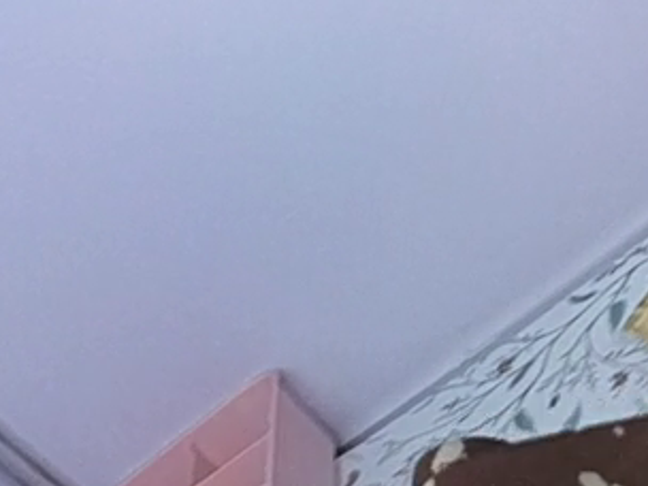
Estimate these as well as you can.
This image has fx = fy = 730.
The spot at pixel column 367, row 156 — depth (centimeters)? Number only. 52.8
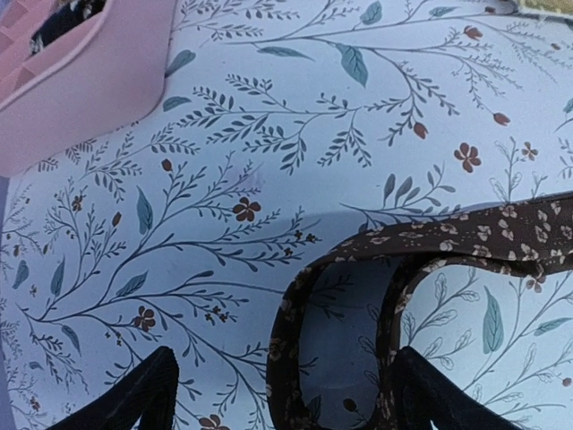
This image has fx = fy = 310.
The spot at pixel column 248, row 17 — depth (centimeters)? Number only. 20.6
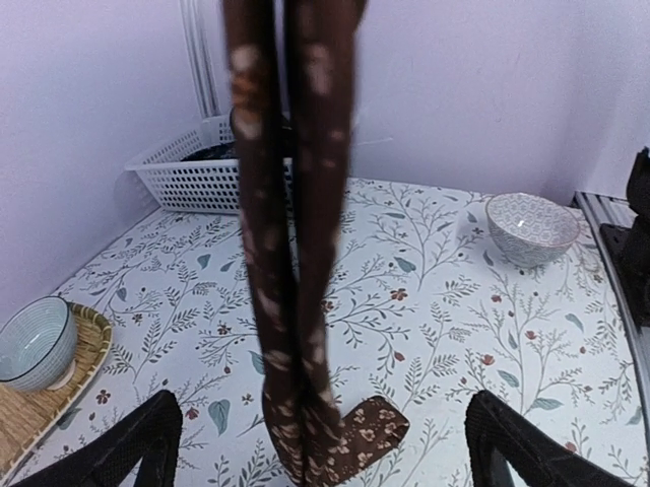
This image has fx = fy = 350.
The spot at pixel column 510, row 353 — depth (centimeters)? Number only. 26.7
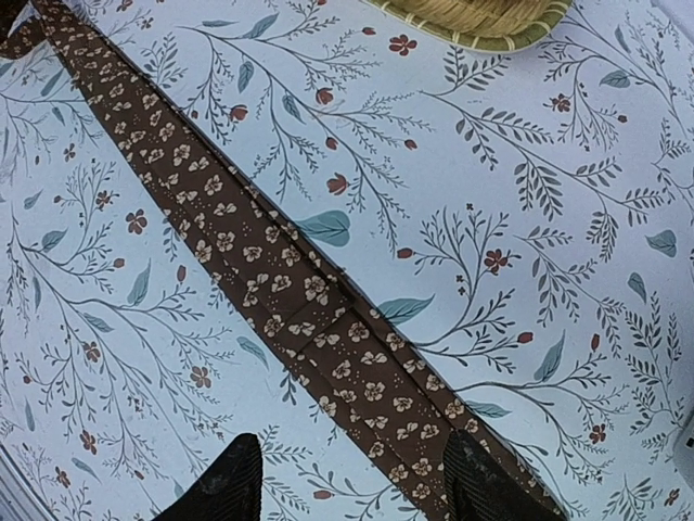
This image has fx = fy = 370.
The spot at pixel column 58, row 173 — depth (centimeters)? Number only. 21.5
